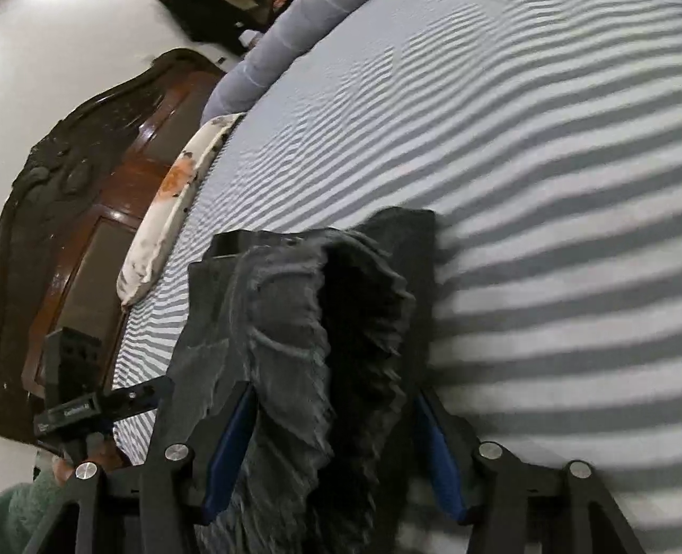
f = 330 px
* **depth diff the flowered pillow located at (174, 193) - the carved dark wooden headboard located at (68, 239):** -17.2 centimetres
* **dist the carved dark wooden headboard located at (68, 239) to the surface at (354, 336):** 137.5 centimetres
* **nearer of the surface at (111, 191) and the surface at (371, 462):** the surface at (371, 462)
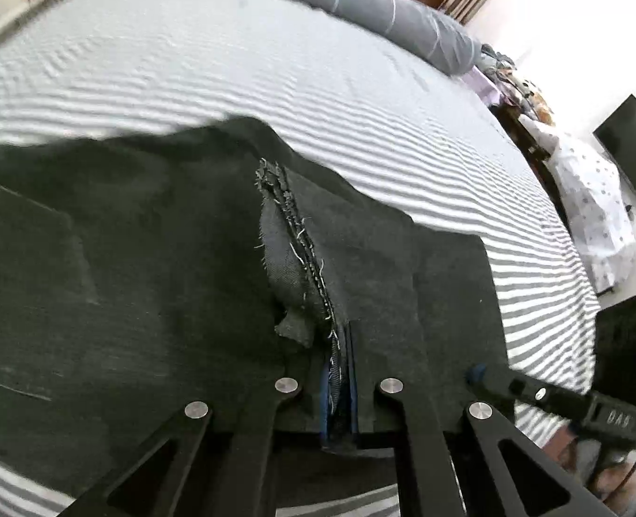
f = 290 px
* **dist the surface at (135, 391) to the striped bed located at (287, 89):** 33.3 centimetres
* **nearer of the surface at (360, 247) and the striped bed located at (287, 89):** the surface at (360, 247)
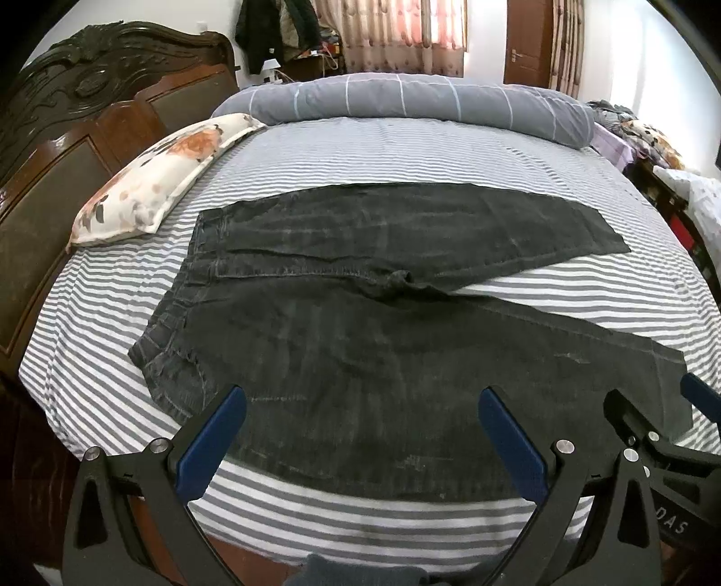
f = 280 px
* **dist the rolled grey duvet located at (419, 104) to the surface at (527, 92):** 45.9 centimetres
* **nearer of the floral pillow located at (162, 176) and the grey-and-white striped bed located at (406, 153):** the floral pillow
